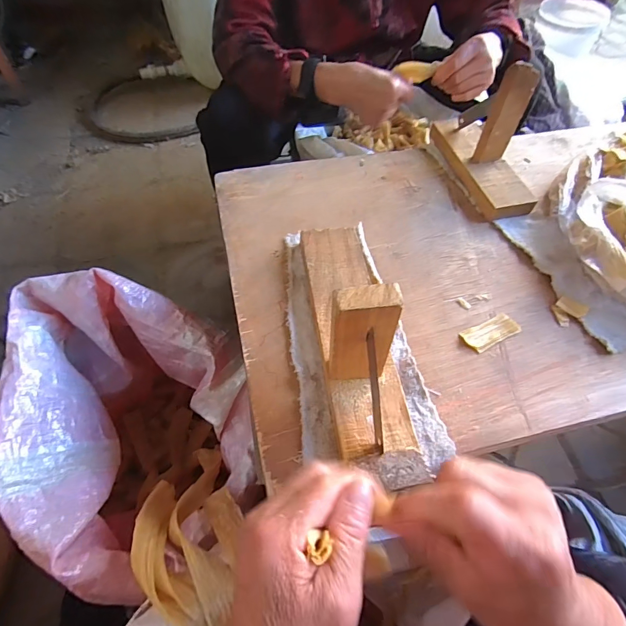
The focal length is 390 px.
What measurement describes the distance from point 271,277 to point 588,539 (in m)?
0.537

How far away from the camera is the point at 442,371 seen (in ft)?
1.165

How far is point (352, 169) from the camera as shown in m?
0.509

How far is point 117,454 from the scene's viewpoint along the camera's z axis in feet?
1.553

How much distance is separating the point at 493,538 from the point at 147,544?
274 mm

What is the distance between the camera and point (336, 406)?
30.8 centimetres

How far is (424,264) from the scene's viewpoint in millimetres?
425

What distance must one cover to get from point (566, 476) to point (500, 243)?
0.579 metres

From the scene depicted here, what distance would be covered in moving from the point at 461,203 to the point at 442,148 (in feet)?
0.310

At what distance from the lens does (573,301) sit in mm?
396

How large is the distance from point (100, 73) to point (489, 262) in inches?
83.22

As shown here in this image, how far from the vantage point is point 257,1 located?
1.930ft

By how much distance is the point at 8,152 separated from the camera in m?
1.210

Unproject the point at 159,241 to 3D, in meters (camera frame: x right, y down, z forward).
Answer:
(-0.406, -0.189, 1.039)

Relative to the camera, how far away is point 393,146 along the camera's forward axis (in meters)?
0.629

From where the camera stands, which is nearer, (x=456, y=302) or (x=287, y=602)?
(x=287, y=602)

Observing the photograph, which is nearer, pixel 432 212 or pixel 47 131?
pixel 432 212

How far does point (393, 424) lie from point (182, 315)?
0.286 meters

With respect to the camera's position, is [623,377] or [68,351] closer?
[623,377]

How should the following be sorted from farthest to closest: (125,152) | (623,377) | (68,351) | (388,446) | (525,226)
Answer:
(125,152) → (68,351) → (525,226) → (623,377) → (388,446)

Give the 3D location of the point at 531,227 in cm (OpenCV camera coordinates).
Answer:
(25.4, -10.0, 45.6)

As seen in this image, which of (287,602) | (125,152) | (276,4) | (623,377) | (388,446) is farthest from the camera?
(125,152)

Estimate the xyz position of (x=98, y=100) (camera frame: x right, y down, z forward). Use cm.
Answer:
(-72.9, -72.2, 133.9)
